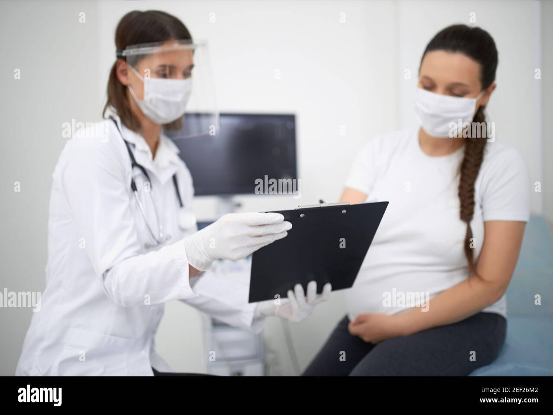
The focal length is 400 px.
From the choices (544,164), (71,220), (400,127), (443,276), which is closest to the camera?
(71,220)

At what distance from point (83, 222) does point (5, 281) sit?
608mm

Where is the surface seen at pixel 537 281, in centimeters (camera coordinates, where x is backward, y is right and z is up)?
(-138, 91, -26)

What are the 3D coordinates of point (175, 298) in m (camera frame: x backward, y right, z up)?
(-0.86, -0.22, -0.20)

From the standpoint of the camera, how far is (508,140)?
1.61 meters

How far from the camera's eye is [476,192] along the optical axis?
3.52 feet

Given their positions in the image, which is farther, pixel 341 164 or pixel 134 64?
pixel 341 164

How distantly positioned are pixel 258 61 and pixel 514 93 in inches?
45.8

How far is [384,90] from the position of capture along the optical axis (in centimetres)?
201

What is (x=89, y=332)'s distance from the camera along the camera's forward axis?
92cm

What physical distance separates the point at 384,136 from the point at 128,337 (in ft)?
3.08

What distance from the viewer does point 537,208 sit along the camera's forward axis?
5.13 feet

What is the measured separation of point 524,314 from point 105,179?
54.5 inches

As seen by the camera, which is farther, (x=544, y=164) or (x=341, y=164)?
(x=341, y=164)

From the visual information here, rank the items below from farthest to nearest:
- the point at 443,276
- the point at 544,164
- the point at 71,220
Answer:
1. the point at 544,164
2. the point at 443,276
3. the point at 71,220

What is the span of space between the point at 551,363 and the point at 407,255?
1.51 feet

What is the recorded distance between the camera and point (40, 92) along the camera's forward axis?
1.35m

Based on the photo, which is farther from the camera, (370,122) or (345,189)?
(370,122)

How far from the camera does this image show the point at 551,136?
5.05 feet

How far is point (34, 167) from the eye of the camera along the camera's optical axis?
1310 mm

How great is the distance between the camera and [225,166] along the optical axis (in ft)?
5.65

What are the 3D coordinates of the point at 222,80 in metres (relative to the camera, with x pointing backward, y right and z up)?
(-2.03, -0.27, 0.65)
